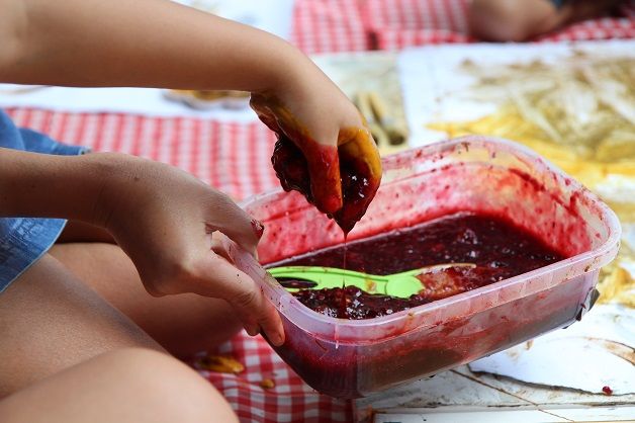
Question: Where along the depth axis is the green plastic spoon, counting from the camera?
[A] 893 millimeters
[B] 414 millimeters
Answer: [A]

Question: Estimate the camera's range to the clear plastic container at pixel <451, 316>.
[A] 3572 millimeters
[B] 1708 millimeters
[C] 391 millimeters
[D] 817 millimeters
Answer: [D]

